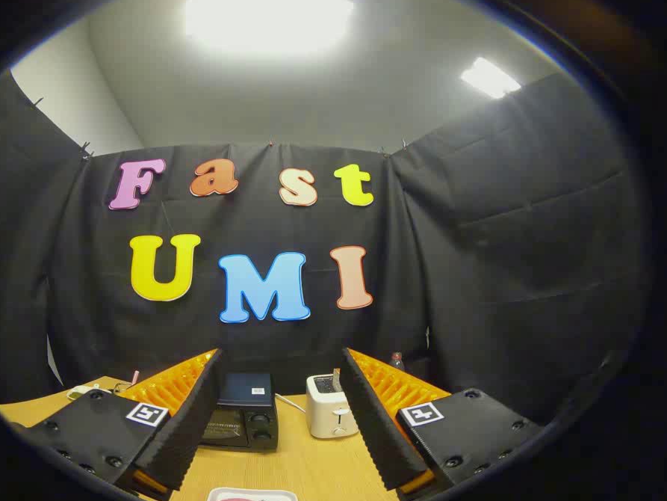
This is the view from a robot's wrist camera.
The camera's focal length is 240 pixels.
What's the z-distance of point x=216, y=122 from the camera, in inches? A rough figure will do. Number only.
63
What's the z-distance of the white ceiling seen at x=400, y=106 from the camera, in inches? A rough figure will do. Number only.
66
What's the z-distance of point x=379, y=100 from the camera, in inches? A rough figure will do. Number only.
63
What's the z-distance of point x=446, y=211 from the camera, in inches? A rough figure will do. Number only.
37
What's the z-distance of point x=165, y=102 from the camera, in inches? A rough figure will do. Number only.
48
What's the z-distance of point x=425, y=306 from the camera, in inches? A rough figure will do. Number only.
37
